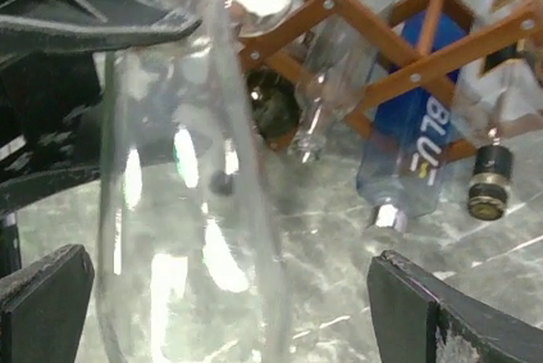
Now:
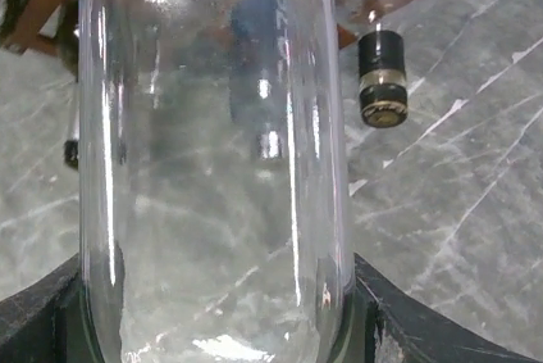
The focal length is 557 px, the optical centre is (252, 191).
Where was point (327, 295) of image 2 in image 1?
moved
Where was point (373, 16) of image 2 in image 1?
[492, 133]
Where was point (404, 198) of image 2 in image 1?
[484, 296]
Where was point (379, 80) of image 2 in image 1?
[487, 180]
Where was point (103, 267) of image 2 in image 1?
moved
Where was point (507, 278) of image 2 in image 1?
out of view
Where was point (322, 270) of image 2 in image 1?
moved
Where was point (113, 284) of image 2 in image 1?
moved
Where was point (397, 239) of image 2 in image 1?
hidden
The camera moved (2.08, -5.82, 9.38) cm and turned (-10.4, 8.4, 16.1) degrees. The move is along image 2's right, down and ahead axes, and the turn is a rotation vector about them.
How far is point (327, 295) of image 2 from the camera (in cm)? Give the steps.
Match in image 1: it moved, so can't triangulate
Depth ≈ 10.9 cm
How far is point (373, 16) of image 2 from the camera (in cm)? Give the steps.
Match in image 1: (492, 133)
Lens distortion: small
With the camera's turn undone = (492, 133) rotated by (10.4, -8.4, -16.1) degrees = (371, -20)
Parallax in y = -20 - 16 = -36 px
Pixels from centre = -20 - 191 = -211 px
Depth = (focal length · move down - pixels from centre · move ahead) / parallax = (557 · (-5.82) - (-211) · 9.38) / (-36) = (-3241.74 - (-1979.18)) / (-36) = -1262.56 / (-36) = 35.1 cm
